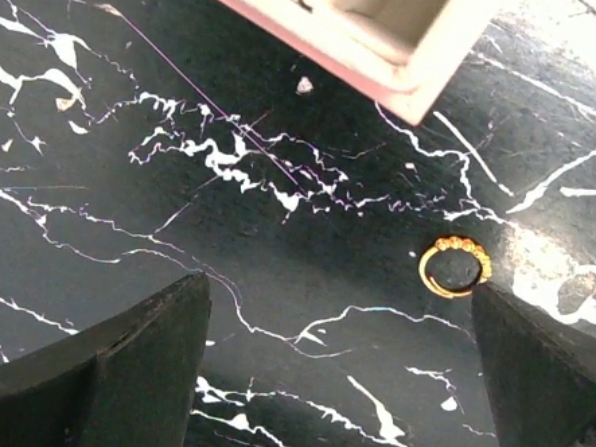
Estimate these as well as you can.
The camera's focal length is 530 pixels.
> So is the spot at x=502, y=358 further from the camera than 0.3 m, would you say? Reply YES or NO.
NO
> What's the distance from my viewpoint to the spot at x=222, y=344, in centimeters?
20 cm
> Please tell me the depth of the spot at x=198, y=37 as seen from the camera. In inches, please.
6 in
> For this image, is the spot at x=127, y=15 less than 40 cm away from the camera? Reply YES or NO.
YES
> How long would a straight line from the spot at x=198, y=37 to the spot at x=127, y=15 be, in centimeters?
2 cm
